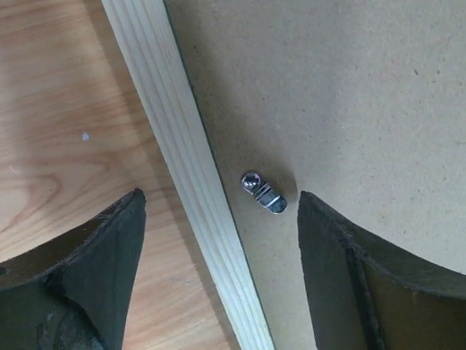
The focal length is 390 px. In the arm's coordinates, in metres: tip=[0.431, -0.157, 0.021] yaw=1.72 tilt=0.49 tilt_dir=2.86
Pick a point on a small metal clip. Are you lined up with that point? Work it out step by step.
Small metal clip: pixel (254, 183)
Going straight down, the gripper lands at: (219, 199)
Offset right in the picture ≈ 0.014 m
Offset up in the picture ≈ 0.004 m
Picture right, in the arm's axes = (cos(yaw), sin(yaw)) = (cos(1.72), sin(1.72)) = (-0.149, 0.989)
Picture up, in the arm's axes = (-sin(yaw), cos(yaw)) = (-0.989, -0.149)
Move = offset right * picture right + offset up * picture up = 0.014 * (-0.149, 0.989) + 0.004 * (-0.989, -0.149) = (-0.006, 0.013) m
Goal = tip + move = (0.431, -0.157) + (-0.006, 0.013) = (0.425, -0.144) m
Length of the move = sqrt((-0.006)^2 + 0.013^2) = 0.014 m
Lined up (within 0.02 m)? 0.014 < 0.02, so yes
